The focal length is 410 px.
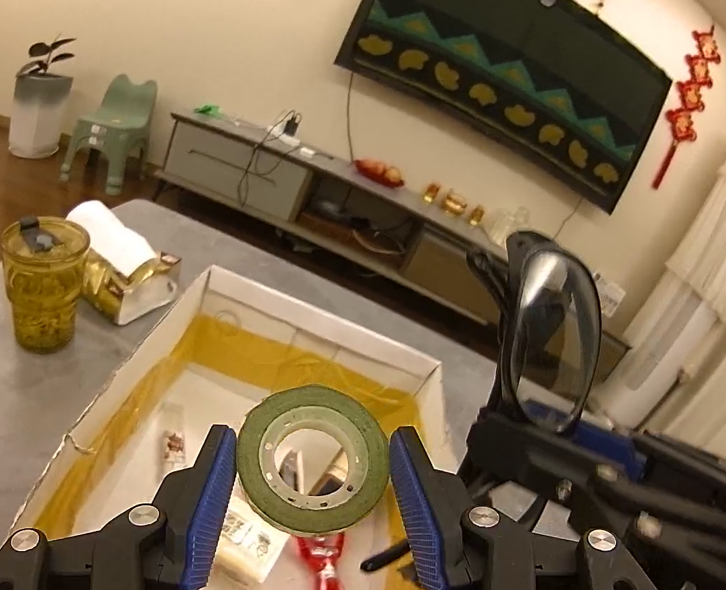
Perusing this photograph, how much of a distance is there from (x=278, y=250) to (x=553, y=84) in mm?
1442

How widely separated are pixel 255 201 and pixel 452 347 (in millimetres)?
1171

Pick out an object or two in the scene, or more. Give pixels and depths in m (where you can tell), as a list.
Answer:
- TV cabinet (315, 186)
- white cardboard box (307, 313): 0.343 m
- glasses (549, 333)
- yellow glass cup (43, 286)
- gold holder (120, 266): 0.354 m
- green tape roll (315, 460)

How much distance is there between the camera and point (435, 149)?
5.846ft

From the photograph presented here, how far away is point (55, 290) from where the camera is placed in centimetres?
28.1

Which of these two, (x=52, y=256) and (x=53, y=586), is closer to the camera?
(x=53, y=586)

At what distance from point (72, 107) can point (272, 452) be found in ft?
8.23

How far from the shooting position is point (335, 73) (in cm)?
166.6

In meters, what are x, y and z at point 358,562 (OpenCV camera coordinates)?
(0.002, 0.213, 0.283)

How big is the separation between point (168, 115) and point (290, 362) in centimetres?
191.4

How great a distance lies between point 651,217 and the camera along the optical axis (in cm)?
177.6

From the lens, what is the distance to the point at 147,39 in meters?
1.59

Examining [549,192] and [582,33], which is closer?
[582,33]

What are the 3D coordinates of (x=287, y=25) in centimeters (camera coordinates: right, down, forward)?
(-29.7, -123.6, 157.8)

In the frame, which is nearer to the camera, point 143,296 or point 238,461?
point 238,461

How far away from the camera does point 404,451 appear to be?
0.10m

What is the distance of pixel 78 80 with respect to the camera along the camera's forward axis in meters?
1.66

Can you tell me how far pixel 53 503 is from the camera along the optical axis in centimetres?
13.9
